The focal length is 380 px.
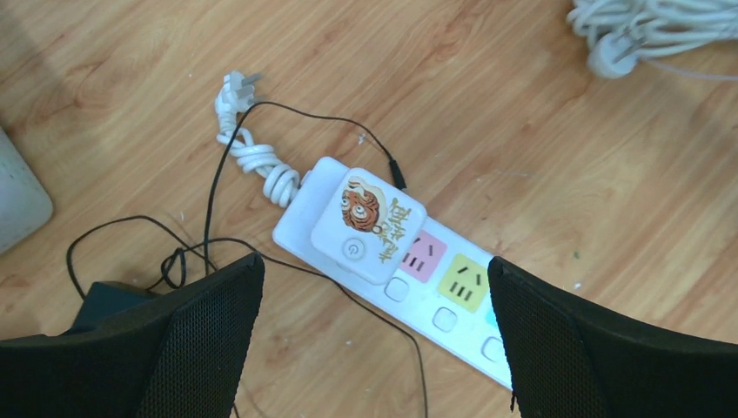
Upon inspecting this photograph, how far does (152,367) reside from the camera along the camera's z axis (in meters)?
0.076

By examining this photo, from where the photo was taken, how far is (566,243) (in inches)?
12.41

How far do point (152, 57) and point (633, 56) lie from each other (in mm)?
406

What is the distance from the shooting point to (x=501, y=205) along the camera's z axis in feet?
1.046

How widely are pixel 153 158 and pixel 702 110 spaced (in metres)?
0.484

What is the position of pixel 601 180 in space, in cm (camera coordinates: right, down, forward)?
(19.5, -2.8, 32.2)

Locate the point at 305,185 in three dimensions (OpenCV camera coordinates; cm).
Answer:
(-5.4, -2.1, 28.9)

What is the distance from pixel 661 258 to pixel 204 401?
359 mm

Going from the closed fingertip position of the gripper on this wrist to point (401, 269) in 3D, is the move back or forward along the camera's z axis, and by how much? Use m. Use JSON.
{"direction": "forward", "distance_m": 0.132}

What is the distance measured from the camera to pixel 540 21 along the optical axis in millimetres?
340

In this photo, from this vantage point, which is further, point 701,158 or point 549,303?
point 701,158

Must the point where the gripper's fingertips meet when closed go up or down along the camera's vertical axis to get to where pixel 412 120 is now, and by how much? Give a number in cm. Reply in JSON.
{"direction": "up", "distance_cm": 9.9}

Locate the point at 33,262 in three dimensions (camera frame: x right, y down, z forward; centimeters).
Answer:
(-28.5, 4.1, 30.9)

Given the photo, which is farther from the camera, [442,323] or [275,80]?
[275,80]

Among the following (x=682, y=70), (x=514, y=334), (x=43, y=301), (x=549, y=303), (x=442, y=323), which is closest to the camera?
(x=549, y=303)

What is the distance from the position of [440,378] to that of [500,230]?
131mm

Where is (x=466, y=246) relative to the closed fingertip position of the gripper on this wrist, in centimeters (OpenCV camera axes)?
(6.9, 0.6, 13.5)

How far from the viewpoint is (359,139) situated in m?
0.325

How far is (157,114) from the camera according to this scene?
1.070 feet

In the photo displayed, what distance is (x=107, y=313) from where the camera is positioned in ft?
0.878

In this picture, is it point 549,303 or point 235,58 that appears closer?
point 549,303

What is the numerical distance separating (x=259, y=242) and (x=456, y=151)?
18.4 cm

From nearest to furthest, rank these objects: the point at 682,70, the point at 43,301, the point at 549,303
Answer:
the point at 549,303 < the point at 43,301 < the point at 682,70

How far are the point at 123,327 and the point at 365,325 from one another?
24.4cm

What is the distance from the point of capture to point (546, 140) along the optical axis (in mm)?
326

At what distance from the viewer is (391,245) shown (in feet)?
0.727

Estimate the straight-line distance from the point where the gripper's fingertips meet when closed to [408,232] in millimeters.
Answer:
75
